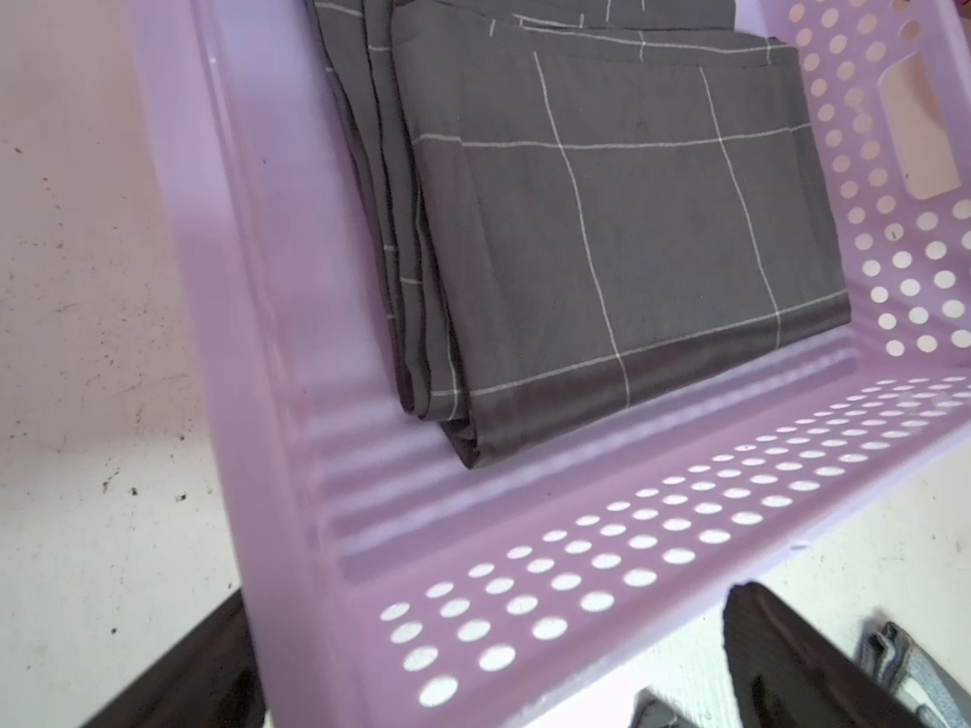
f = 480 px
Q1. how far from the basket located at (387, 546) are the gripper tips right now
Report lengths in centimetres. Round it.
A1. 8 centimetres.

